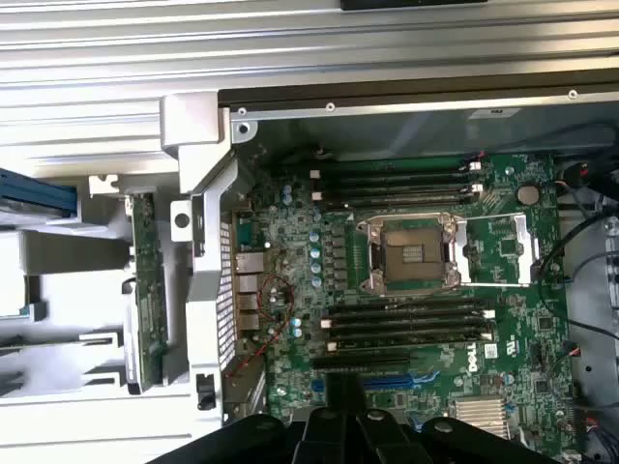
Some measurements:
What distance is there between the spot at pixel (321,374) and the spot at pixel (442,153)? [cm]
Somewhere around 23.4 cm.

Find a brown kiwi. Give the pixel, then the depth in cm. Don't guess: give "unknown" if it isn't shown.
unknown

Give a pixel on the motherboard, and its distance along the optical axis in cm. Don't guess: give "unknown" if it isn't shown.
(416,271), 35.6 cm

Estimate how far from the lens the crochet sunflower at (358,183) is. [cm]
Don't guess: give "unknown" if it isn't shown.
unknown

